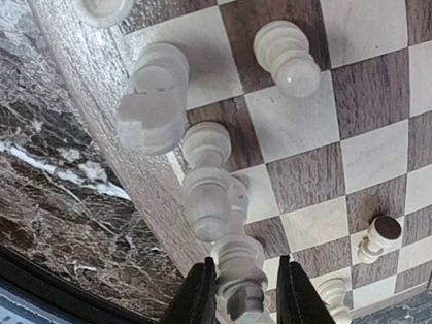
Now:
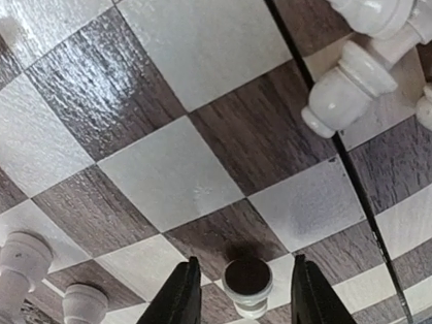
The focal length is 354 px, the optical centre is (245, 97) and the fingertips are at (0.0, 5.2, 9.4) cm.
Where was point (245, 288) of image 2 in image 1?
[388, 235]
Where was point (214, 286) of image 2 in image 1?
[348, 238]
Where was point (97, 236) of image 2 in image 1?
[298, 196]
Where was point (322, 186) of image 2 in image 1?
out of view
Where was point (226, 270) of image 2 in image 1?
[376, 223]
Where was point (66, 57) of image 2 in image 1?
[366, 69]
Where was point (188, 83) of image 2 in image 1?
[418, 100]
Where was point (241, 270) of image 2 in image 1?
[384, 223]
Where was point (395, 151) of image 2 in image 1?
out of view
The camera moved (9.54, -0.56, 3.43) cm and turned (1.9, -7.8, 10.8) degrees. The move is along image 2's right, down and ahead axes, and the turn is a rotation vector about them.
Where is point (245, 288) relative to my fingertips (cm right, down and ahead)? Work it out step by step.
In image 1: (388, 235)
Lens distortion: too large to triangulate
Depth by eye: about 9.7 cm
Right of the camera: about 0.0 cm
Down from the camera: about 5.8 cm
Offset = (right, down, depth) - fingertips = (0.0, 5.8, 9.7) - (0.0, 5.2, 9.4) = (0.0, 0.6, 0.3) cm
Between the fingers? yes
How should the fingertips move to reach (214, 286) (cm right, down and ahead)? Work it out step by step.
In image 1: (348, 238)
Lens distortion: too large to triangulate
Depth by eye: about 11.5 cm
Right of the camera: about -1.1 cm
Down from the camera: about 6.8 cm
Offset = (right, down, depth) - fingertips = (-1.1, 6.8, 11.5) - (0.0, 5.2, 9.4) = (-1.1, 1.6, 2.1) cm
Between the fingers? no
